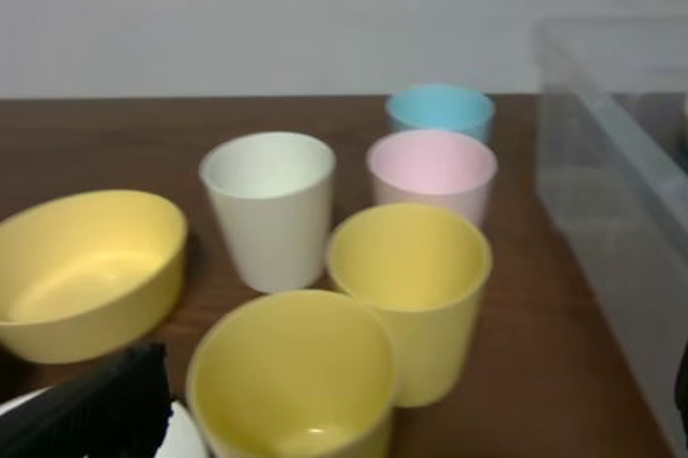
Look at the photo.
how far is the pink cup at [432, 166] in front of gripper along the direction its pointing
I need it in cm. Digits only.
25.5
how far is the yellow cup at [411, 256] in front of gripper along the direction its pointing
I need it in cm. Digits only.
17.5
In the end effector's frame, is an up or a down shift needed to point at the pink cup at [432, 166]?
down
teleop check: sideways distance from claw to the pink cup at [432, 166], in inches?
right: 0.5
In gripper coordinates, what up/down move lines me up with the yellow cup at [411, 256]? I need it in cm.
down: 9.8
